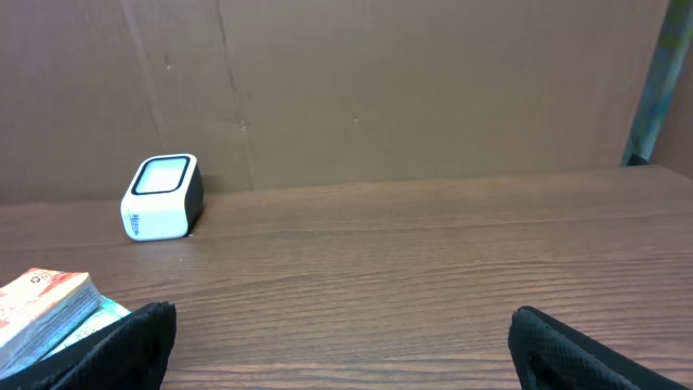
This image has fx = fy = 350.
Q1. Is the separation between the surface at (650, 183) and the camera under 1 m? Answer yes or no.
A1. yes

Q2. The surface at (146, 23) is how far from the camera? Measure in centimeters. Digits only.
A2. 52.8

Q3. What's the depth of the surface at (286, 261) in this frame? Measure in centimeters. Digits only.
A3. 43.2

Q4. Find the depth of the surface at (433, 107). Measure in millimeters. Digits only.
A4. 585

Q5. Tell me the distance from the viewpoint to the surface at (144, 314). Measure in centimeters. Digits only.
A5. 8.3

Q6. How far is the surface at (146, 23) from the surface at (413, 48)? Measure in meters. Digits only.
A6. 0.408

